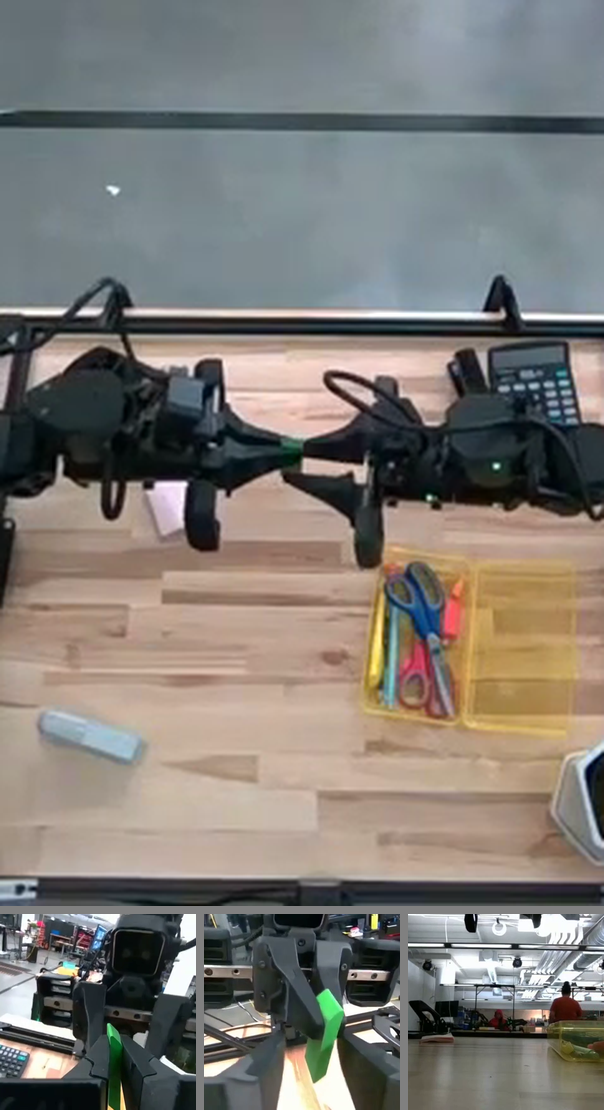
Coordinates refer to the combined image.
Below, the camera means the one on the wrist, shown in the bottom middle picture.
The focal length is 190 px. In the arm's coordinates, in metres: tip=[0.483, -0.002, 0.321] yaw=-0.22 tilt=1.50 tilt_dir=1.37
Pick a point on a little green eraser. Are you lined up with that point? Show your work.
Little green eraser: pixel (332, 1031)
Spot straight below the gripper: (314, 1036)
Error right in the picture ≈ 0.010 m
Error up in the picture ≈ -0.002 m
Picture right, in the arm's axes = (cos(yaw), sin(yaw)) = (cos(-0.22), sin(-0.22)) = (0.976, -0.218)
Picture up, in the arm's axes = (-sin(yaw), cos(yaw)) = (0.218, 0.976)
Move = error right × picture right + error up × picture up = 0.010 × (0.976, -0.218) + (-0.002) × (0.218, 0.976) = (0.009, -0.004) m
New position = tip + move = (0.483, -0.002) + (0.009, -0.004) = (0.492, -0.006) m
Length of the move = √(0.009² + (-0.004)²) = 0.010 m
Lined up (within 0.02 m)? 0.010 < 0.02, so yes
